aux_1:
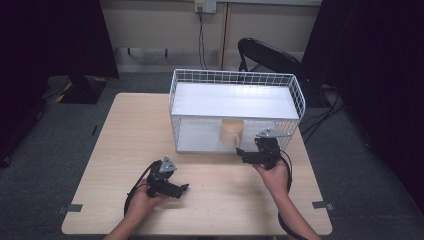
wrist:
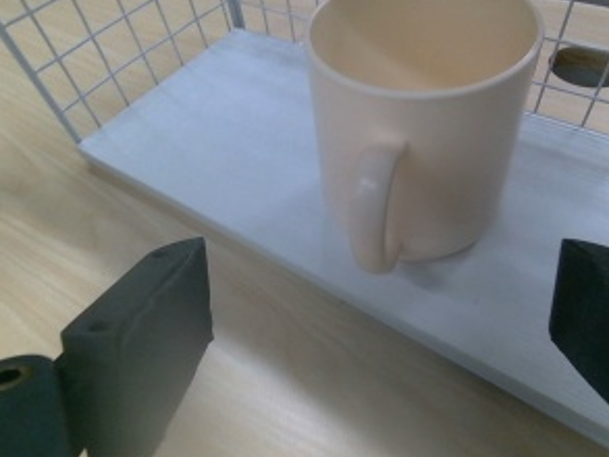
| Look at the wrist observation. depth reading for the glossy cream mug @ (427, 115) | 13.2 centimetres. |
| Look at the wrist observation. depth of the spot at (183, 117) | 29.2 centimetres. |
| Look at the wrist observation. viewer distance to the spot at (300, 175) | 24.4 centimetres. |
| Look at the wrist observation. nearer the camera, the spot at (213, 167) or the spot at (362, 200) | The spot at (362, 200). |
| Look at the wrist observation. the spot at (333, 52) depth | 17.8 centimetres. |
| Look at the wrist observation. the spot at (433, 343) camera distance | 18.1 centimetres. |
